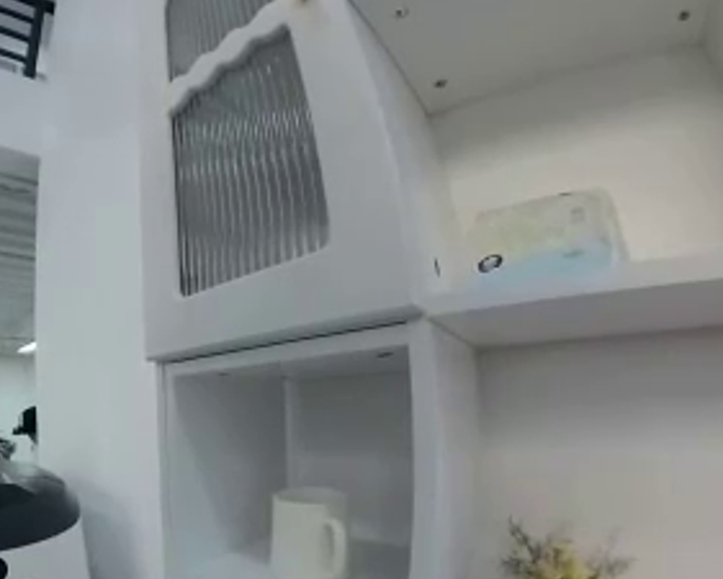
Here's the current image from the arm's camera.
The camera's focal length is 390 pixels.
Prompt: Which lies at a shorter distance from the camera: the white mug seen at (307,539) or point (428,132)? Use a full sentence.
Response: Of the white mug seen at (307,539) and point (428,132), the shallower in depth is the white mug seen at (307,539).

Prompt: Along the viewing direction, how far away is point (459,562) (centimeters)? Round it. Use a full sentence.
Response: The camera is separated from point (459,562) by 34 centimeters.

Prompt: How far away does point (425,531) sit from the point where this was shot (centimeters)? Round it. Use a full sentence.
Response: The camera sees point (425,531) at a depth of 26 centimeters.

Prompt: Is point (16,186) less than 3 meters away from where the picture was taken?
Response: yep

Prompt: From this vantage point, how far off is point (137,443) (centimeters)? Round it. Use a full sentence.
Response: Along the camera's viewing axis, point (137,443) is 71 centimeters out.

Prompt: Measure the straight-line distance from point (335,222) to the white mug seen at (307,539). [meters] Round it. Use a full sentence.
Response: The distance from point (335,222) to the white mug seen at (307,539) is 0.28 meters.

